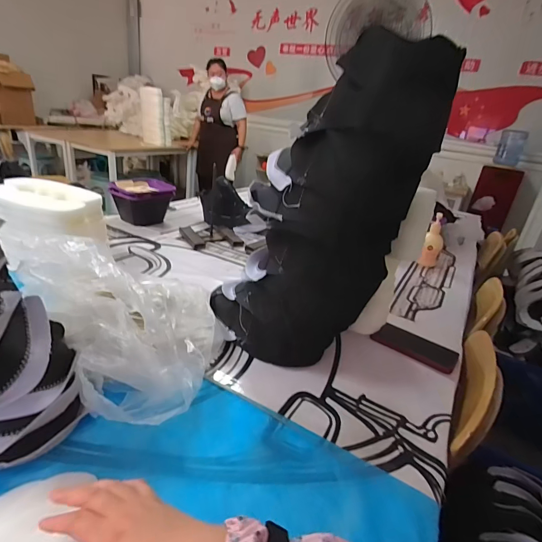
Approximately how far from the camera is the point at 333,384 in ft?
2.06

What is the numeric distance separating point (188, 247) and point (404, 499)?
86.1cm

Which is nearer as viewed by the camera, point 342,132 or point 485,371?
point 342,132

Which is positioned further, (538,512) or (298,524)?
(538,512)

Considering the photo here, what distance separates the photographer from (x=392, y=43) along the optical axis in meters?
0.42

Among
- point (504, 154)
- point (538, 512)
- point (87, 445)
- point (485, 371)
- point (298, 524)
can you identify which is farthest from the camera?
point (504, 154)

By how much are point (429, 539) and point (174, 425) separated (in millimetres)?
340

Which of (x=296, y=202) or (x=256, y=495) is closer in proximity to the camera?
(x=256, y=495)

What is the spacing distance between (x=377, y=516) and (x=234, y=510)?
16.9cm

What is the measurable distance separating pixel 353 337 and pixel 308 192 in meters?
0.35

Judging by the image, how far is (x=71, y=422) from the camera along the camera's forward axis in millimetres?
467

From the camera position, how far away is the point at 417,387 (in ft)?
2.07

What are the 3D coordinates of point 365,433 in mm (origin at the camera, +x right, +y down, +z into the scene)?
(143, 245, 534)

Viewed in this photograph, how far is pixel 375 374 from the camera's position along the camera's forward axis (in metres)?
0.65

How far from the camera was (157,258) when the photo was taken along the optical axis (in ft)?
3.24

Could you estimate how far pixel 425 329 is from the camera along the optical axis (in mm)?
845

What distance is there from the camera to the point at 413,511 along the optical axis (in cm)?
42.2

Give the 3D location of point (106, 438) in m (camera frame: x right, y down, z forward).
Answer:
(-0.213, 0.217, 0.460)

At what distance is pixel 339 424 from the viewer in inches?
21.42

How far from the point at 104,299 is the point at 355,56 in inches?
19.14

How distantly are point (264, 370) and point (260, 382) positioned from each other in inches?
1.20

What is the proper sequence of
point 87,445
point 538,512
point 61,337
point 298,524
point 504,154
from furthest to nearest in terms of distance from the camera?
point 504,154 > point 538,512 > point 61,337 > point 87,445 > point 298,524

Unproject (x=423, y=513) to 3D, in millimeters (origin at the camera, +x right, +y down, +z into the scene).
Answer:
(181, 288, 423)
